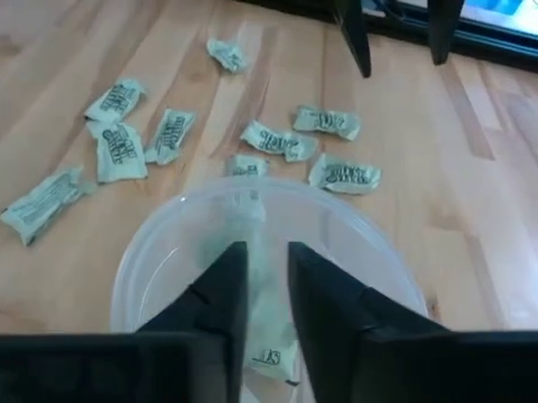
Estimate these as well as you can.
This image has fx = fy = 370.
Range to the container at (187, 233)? 13.9 cm
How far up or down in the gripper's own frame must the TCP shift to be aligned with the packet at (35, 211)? Down 2.5 cm
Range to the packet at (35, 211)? 21.1 cm
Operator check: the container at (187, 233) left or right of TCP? Left
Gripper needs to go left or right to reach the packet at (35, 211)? Left
